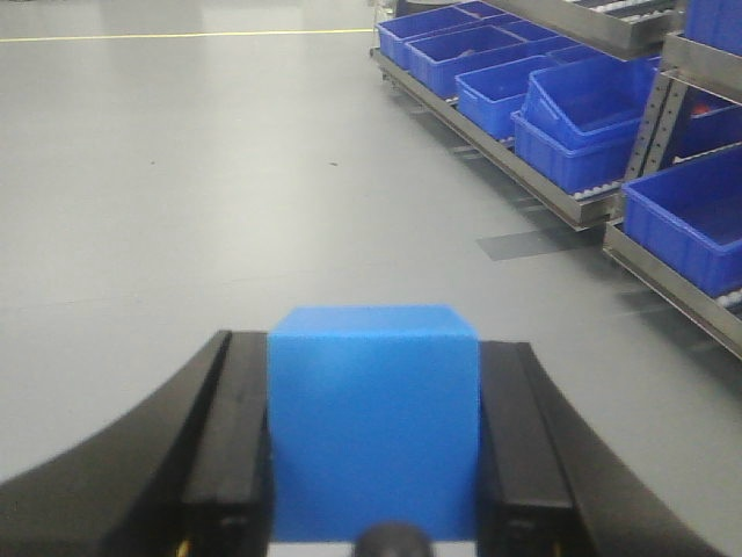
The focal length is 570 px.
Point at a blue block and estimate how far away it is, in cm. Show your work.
Location: (375, 385)
Endpoints: (372, 307), (375, 522)
Apparent size = √((375 − 372)² + (522 − 307)²) = 215 px
Real size ≈ 3.7 cm
Distance from the camera = focal length × real size ÷ apparent size = 570 × 3.7 ÷ 215 = 9.8 cm
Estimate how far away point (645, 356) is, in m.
1.524
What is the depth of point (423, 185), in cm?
224.3
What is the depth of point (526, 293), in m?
1.720
